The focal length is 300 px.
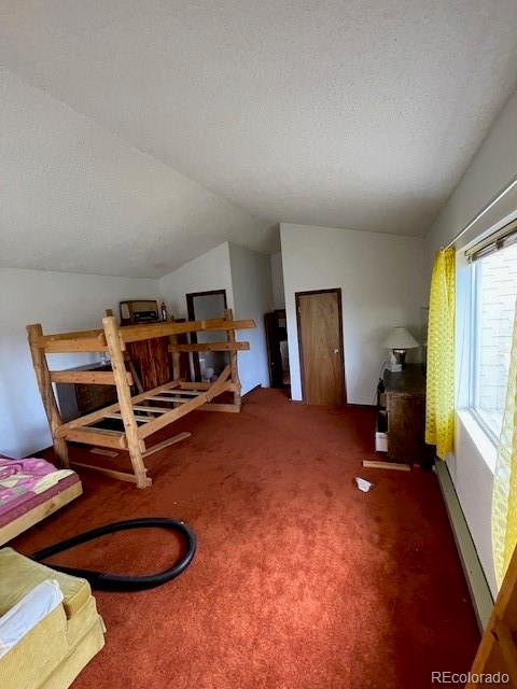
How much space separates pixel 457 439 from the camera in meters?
2.25

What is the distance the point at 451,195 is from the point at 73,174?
301 centimetres

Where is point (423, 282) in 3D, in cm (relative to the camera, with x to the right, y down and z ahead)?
(219, -82, 397)

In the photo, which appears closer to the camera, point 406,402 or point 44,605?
point 44,605

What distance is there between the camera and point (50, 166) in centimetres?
229

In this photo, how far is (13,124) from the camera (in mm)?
1866

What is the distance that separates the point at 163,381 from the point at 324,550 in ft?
12.0

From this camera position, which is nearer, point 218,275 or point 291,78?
point 291,78

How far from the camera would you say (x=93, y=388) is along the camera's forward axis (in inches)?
154

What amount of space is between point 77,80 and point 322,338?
3.84 meters

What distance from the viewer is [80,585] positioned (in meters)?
1.46

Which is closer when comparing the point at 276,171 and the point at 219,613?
the point at 219,613

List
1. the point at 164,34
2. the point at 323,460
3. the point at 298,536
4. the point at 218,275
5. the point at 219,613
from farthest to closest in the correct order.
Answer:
the point at 218,275 > the point at 323,460 > the point at 298,536 > the point at 219,613 > the point at 164,34

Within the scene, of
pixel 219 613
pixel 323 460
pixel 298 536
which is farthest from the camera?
pixel 323 460

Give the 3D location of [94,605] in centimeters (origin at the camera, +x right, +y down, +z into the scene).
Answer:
(-81, 128, 147)

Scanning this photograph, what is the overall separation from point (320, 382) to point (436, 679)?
356cm

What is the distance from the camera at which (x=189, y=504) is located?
258cm

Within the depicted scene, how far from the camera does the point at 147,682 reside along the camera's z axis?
1347 mm

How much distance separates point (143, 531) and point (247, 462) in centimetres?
121

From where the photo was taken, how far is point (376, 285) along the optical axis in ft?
13.9

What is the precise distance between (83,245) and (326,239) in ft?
10.5

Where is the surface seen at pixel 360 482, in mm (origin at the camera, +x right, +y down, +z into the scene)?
(901, 1226, 2650)

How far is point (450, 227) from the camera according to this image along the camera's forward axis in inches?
92.2
